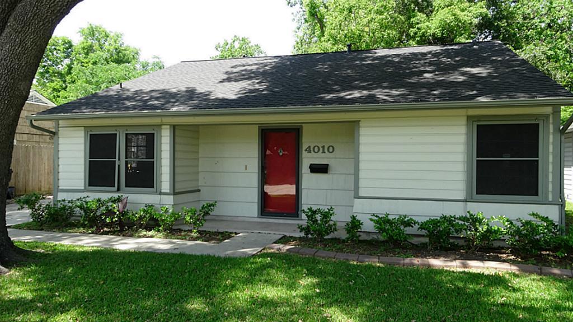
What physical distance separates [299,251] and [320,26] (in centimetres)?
1997

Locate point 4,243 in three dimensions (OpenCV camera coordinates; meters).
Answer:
(-3.29, 0.97, 4.50)

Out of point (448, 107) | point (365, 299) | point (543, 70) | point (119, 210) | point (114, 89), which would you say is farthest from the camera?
point (543, 70)

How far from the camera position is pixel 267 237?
623cm

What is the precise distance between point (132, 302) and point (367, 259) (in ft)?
9.15

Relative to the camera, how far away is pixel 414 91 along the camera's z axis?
6.20 metres

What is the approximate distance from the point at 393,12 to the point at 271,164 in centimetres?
1403

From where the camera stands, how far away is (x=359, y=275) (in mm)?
4164

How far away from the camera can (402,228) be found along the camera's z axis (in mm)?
6055

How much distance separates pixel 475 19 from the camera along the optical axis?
1681 centimetres

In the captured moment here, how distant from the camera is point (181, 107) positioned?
6.98 meters

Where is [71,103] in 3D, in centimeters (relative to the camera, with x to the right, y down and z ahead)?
(-460, -122, 827)

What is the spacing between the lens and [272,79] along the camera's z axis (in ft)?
27.1

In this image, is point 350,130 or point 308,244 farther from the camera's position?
point 350,130

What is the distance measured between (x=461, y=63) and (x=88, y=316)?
24.1 feet

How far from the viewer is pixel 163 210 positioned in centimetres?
673

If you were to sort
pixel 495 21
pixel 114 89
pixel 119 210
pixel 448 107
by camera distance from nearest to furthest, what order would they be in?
pixel 448 107
pixel 119 210
pixel 114 89
pixel 495 21

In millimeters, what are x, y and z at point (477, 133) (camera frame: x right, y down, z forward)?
(2848, -409, 5742)

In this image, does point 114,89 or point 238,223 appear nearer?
point 238,223

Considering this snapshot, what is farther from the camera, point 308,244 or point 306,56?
point 306,56

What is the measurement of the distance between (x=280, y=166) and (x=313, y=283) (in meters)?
4.06

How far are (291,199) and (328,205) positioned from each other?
2.49 ft

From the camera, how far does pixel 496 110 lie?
18.3 feet
